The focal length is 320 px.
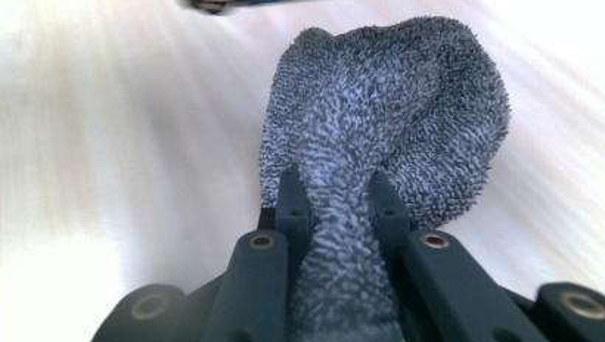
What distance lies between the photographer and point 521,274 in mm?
133

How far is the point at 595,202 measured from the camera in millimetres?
141

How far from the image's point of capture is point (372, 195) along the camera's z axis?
0.279 feet

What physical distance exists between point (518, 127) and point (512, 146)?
0.042ft

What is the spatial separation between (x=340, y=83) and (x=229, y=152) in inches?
4.11

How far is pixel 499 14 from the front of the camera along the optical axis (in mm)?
202

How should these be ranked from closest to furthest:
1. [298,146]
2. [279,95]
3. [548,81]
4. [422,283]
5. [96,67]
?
[422,283] < [298,146] < [279,95] < [548,81] < [96,67]

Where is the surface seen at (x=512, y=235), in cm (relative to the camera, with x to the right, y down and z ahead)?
(9.2, 2.8, 14.0)

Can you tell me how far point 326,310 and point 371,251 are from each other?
0.02 meters

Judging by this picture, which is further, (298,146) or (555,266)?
(555,266)

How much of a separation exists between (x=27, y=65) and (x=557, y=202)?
1.211 ft

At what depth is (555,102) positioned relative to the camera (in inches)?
6.58

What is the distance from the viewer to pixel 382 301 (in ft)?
0.23

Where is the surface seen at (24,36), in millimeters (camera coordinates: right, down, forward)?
(-244, -118, 278)

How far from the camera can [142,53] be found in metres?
0.24

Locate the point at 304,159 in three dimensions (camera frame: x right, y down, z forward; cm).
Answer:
(0.1, -0.3, 9.2)

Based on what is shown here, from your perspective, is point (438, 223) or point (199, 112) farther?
point (199, 112)

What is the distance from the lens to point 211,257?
6.16 inches

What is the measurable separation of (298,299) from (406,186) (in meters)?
0.05

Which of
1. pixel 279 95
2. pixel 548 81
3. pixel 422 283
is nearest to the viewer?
pixel 422 283

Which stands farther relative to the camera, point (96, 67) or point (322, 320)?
point (96, 67)

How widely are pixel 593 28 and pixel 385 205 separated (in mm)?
202

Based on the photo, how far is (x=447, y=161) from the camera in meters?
0.10
